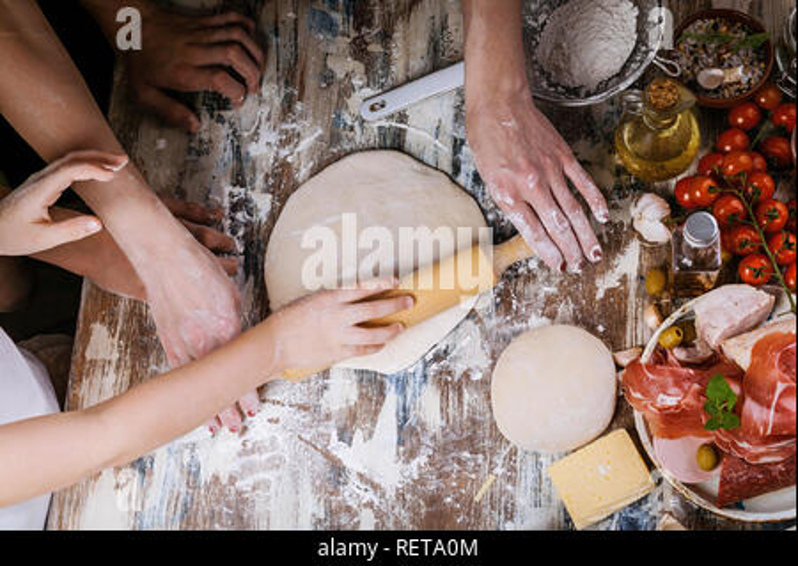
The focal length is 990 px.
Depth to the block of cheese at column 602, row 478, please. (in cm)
about 117.8 cm
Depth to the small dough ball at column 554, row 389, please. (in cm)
about 121.5 cm
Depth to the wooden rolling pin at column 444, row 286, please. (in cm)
about 120.1 cm
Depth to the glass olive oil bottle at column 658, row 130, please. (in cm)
about 118.3 cm
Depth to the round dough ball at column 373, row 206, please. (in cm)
about 128.2 cm
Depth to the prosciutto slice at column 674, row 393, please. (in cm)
about 109.3 cm
